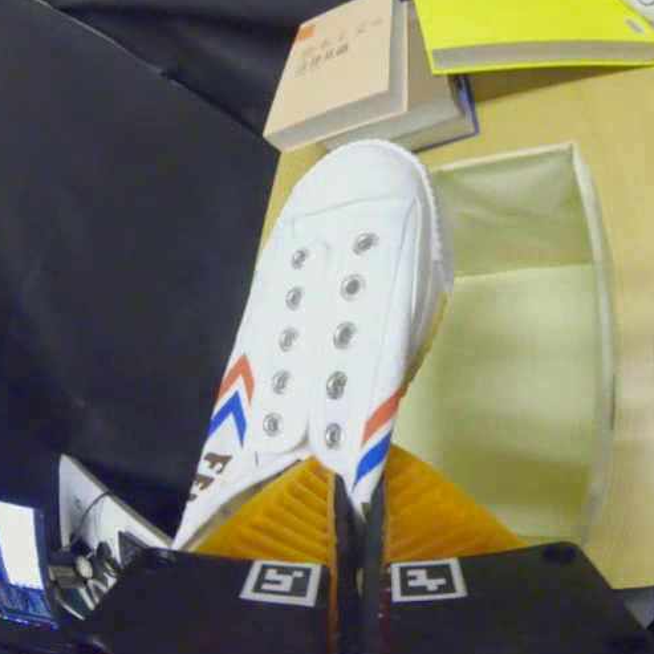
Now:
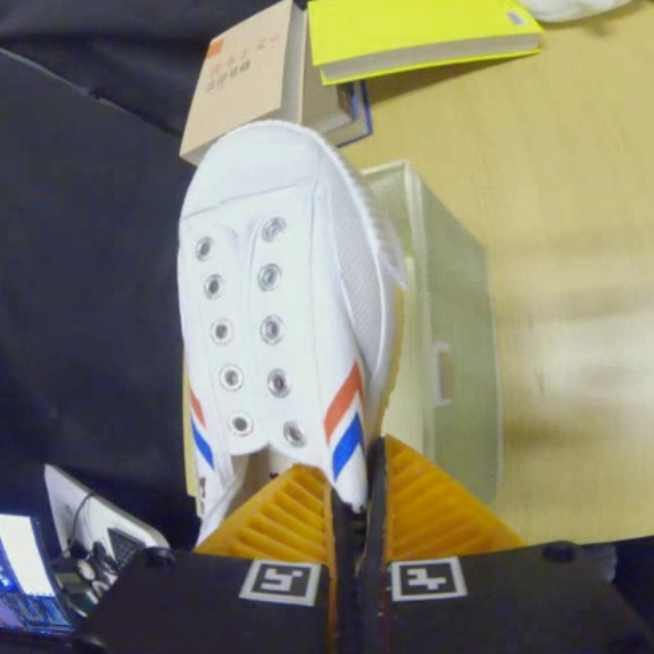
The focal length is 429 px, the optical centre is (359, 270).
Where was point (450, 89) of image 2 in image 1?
[566, 93]
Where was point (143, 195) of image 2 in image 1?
[206, 182]
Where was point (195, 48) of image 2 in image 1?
[281, 32]
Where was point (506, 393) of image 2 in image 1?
[615, 428]
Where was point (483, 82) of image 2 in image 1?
[601, 89]
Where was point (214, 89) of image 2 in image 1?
[305, 71]
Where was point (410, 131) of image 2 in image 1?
[522, 133]
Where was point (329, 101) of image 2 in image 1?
[440, 91]
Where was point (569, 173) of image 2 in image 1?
out of view
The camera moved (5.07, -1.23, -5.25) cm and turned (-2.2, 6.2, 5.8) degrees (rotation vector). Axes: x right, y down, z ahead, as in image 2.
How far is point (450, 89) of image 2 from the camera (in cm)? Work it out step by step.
In image 1: (566, 93)
Lens distortion: too large to triangulate
Depth: about 46.3 cm
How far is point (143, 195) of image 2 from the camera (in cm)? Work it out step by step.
In image 1: (206, 182)
Lens distortion: too large to triangulate
Depth: about 88.4 cm
